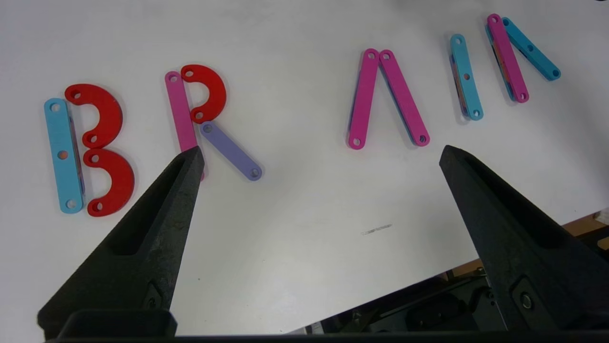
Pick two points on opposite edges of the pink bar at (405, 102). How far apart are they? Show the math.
Real size ≈ 13.2 cm
Opposite edges: (382, 50), (424, 145)
Size in pixels = √((424 − 382)² + (145 − 50)²) = 104 px
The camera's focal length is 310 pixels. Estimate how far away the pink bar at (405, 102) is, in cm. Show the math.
Depth = focal length × real size / size in pixels = 310 × 13.2 / 104 = 39.3 cm
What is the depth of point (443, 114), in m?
0.400
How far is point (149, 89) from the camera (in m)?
0.344
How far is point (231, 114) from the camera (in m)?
0.356
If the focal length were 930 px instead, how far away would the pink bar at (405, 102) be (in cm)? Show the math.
Depth = focal length × real size / size in pixels = 930 × 13.2 / 104 = 118.0 cm
